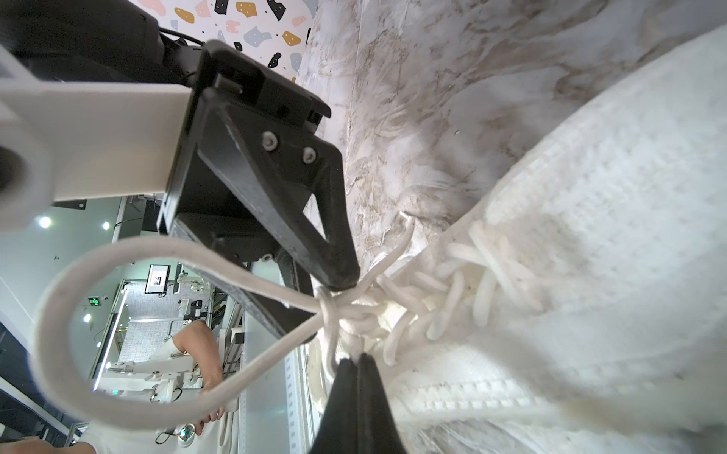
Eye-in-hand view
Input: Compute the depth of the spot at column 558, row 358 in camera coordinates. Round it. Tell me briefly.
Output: Around 8 cm.
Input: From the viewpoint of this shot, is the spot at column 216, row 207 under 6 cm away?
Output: No
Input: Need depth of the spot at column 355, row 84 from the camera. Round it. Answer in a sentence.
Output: Its depth is about 32 cm.
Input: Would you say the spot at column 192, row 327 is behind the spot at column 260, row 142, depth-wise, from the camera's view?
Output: Yes
